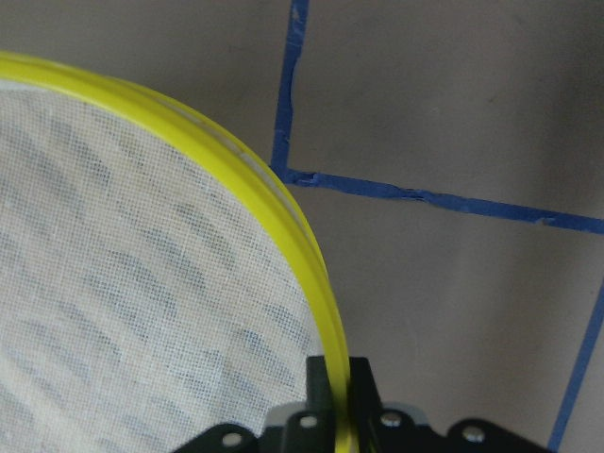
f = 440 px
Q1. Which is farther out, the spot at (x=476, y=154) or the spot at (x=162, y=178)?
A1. spot at (x=476, y=154)

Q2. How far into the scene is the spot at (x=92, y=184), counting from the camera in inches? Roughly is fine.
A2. 6

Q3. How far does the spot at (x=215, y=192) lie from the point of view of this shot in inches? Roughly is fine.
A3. 6

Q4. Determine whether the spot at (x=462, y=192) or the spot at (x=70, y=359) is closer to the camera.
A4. spot at (x=70, y=359)

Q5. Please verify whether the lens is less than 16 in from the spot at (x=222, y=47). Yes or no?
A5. yes

